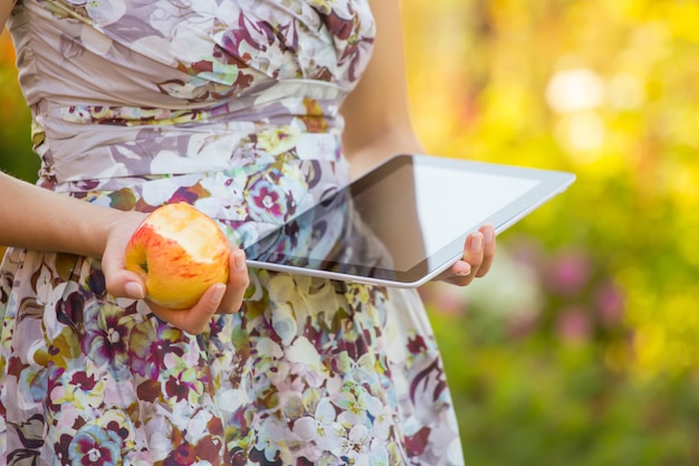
Input: Estimate how far from the lens the tablet computer located at (403, 219) is.
Options: 101 inches | 21 inches | 47 inches | 220 inches
Output: 47 inches
Input: How long is the tablet computer located at (403, 219), as best you can tell?
Options: 10 inches | 3 inches | 6 inches | 2 inches
Output: 10 inches
